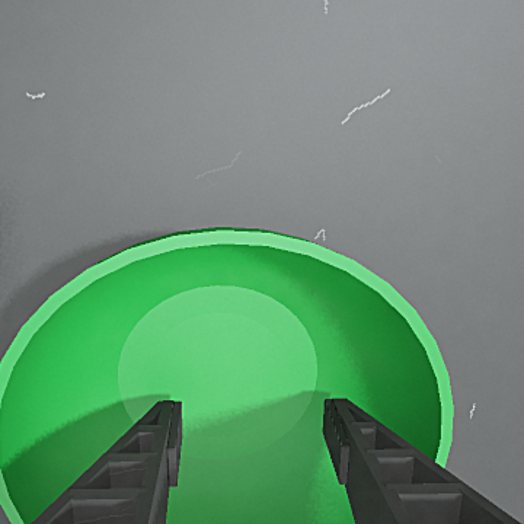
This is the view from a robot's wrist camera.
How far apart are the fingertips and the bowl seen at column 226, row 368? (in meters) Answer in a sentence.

The bowl seen at column 226, row 368 is 0.017 m away.

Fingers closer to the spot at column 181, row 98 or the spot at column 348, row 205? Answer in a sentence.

The spot at column 348, row 205 is nearest.

